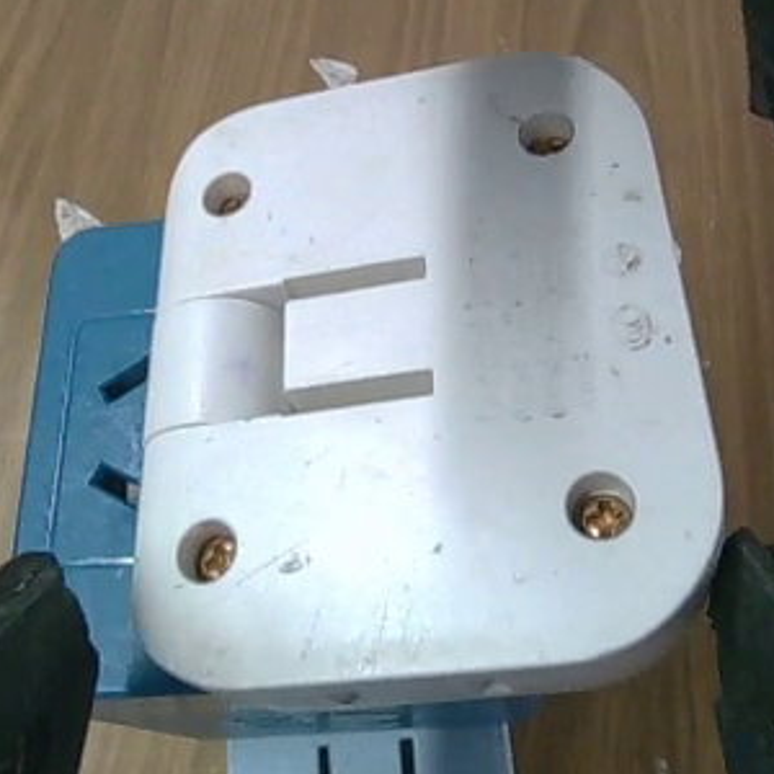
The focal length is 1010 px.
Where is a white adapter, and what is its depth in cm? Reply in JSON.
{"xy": [434, 463], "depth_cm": 9.0}
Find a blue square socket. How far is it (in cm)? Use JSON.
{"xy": [86, 450], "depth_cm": 11.4}
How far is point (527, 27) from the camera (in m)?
0.259
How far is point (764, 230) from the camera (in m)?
0.231
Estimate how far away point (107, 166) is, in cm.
23.7
